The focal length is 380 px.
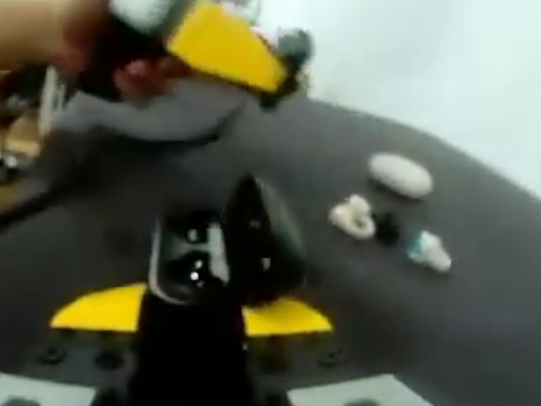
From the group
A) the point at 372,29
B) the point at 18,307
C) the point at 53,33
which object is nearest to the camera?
the point at 18,307

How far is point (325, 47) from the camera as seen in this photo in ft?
4.142

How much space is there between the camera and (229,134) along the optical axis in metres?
0.350

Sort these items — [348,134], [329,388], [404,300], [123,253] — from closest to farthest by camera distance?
[329,388] < [123,253] < [404,300] < [348,134]

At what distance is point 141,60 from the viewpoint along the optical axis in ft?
0.705

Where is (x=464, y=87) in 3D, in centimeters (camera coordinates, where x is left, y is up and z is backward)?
(-42.5, 21.6, -71.7)

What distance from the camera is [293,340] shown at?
0.289 ft

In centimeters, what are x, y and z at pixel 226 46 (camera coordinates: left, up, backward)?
(1.5, 5.8, -13.1)

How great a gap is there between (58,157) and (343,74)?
1.096 m

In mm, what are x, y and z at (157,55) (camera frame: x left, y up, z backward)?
(68, 90, -214)

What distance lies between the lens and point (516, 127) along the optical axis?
596 millimetres

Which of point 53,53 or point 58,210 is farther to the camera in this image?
point 53,53

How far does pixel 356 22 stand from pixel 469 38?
489mm

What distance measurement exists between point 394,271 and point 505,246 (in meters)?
0.161

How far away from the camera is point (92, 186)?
0.185 m

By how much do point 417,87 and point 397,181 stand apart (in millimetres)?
638

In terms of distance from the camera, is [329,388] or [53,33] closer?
[329,388]

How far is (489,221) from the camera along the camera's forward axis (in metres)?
0.342

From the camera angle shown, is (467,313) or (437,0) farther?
(437,0)

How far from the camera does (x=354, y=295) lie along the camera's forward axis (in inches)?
6.85

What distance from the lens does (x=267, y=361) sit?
0.262ft

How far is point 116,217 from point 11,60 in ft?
0.562

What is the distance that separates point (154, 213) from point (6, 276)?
0.085 meters
